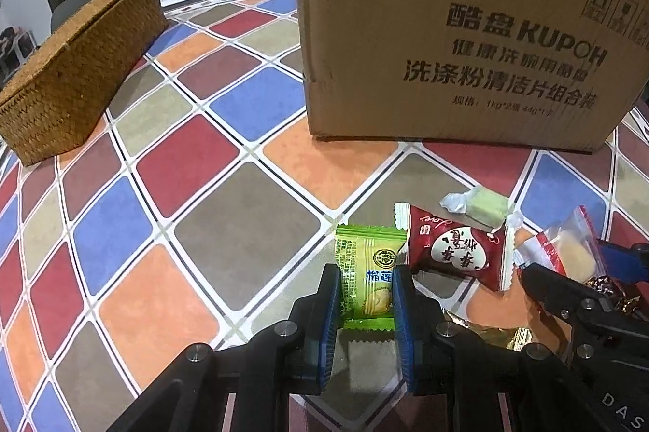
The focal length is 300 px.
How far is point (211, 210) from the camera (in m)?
0.157
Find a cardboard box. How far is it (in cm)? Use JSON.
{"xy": [456, 15], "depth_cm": 11.1}
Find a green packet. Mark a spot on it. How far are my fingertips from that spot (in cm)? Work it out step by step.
Where the fingertips would meet: at (365, 275), depth ~ 13.1 cm
Green packet: at (365, 252), depth ~ 12.0 cm
Forward = object depth - fingertip depth = 12.0 - 13.1 = -1.1 cm
Right of the fingertips ~ 0.0 cm
Down from the fingertips ~ -1.3 cm
Straight-line distance = sqrt(forward**2 + right**2 + down**2) = sqrt((-1.1)**2 + 0.0**2 + (-1.3)**2) = 1.7 cm
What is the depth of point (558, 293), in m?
0.109
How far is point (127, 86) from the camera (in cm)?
22.7
